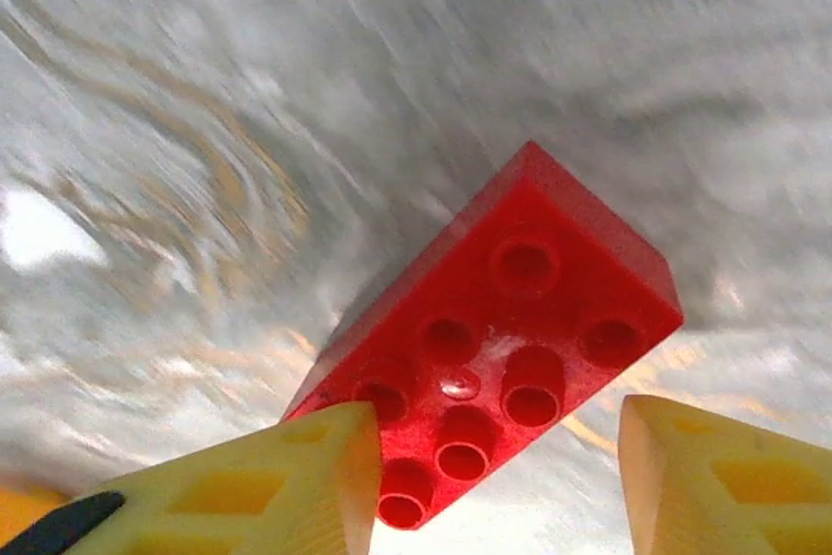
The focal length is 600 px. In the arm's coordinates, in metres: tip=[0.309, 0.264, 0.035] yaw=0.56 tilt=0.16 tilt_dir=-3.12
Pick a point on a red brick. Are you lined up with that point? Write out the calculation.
Red brick: at (493, 339)
Spot straight below the gripper: (502, 428)
Error right in the image ≈ -0.001 m
Error up in the image ≈ 0.015 m
Image right, in the arm's axes = (cos(yaw), sin(yaw)) = (cos(0.56), sin(0.56)) = (0.847, 0.531)
Image up, in the arm's axes = (-sin(yaw), cos(yaw)) = (-0.531, 0.847)
Move = error right * image right + error up * image up = -0.001 * (0.847, 0.531) + 0.015 * (-0.531, 0.847) = (-0.009, 0.012) m
Goal = tip + move = (0.309, 0.264) + (-0.009, 0.012) = (0.300, 0.276) m
Distance to move = sqrt((-0.009)^2 + 0.012^2) = 0.015 m
Lined up (within 0.02 m)? 0.015 < 0.02, so yes
